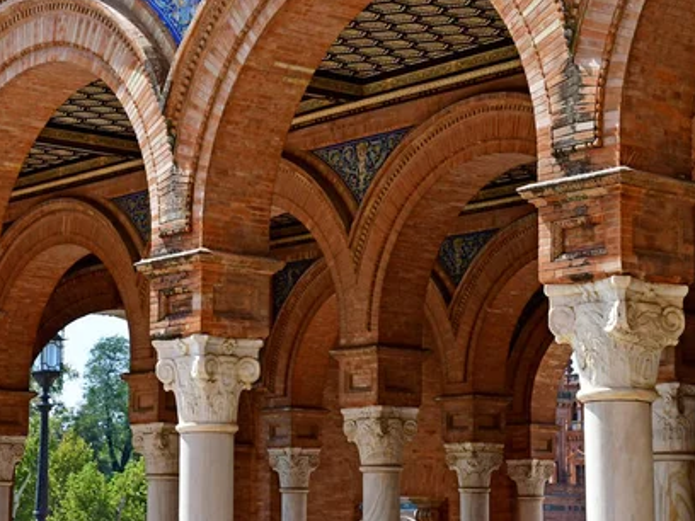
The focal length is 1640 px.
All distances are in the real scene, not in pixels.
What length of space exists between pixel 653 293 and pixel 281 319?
10512 millimetres

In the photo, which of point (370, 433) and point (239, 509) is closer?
point (370, 433)

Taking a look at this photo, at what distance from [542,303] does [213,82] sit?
9.07 metres

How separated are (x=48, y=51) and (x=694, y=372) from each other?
15.1ft

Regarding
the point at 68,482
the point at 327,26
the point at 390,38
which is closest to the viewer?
the point at 327,26

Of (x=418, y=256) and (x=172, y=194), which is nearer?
(x=172, y=194)

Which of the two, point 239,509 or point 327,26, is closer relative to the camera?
point 327,26

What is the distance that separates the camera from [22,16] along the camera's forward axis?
1042cm

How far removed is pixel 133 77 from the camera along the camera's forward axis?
9521mm

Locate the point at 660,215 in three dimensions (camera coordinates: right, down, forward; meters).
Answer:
(1.33, -0.19, 7.04)

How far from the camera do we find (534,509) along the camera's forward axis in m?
17.7

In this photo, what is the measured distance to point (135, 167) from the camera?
15087mm

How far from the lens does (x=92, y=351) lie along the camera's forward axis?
199ft

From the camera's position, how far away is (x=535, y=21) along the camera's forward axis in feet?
24.0

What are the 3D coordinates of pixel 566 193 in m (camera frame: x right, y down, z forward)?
(0.93, -0.29, 7.01)

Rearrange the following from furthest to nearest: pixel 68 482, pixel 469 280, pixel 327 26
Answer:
pixel 68 482 → pixel 469 280 → pixel 327 26

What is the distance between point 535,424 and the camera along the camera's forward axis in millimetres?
17752

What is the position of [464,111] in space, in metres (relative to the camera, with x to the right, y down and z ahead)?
(0.87, -1.11, 12.20)

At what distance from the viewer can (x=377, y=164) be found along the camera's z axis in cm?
1289

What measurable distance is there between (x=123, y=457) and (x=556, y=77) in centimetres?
4953

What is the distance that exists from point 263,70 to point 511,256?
22.3 feet

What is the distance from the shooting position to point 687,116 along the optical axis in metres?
7.20

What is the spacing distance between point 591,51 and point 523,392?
10.9 metres
